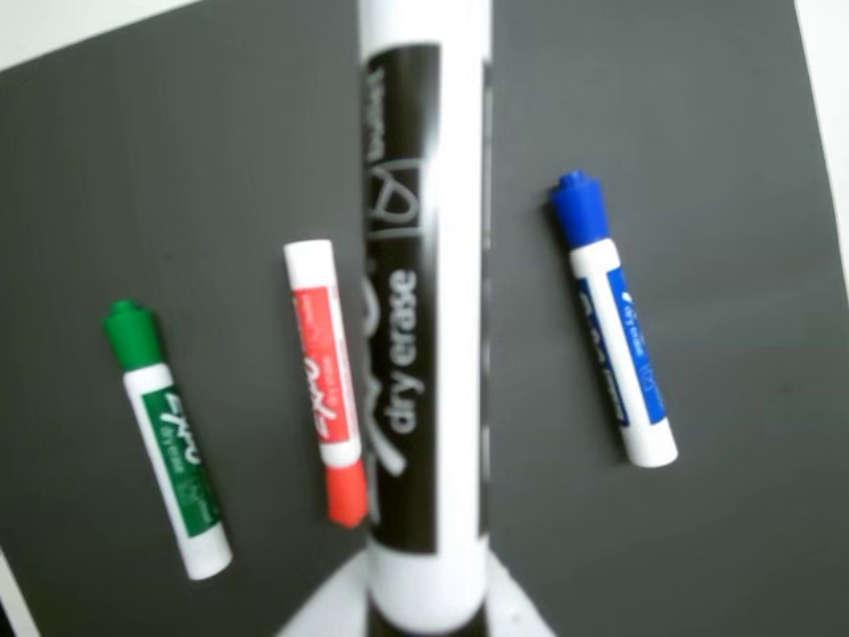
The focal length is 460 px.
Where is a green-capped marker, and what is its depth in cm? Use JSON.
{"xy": [169, 437], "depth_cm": 19.5}
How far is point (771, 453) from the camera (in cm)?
20.1
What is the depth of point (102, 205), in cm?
19.7
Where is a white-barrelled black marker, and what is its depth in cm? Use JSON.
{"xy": [426, 332], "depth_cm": 6.1}
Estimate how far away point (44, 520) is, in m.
0.22
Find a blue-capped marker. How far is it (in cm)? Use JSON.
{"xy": [612, 340], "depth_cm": 17.9}
